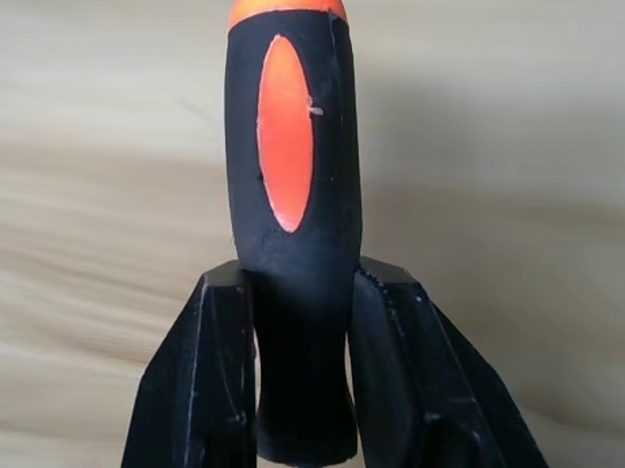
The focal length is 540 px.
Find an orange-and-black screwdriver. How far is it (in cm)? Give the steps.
Position in the image: (291, 214)
Edges: (239, 255), (359, 248)
Apparent size = sqrt((359 - 239)^2 + (255 - 248)^2) = 120 px
Real size: about 2.1 cm
Distance from the camera = focal length * real size / apparent size = 540 * 2.1 / 120 = 9.4 cm
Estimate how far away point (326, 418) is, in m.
0.091
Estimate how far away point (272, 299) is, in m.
0.091
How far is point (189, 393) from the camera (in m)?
0.067
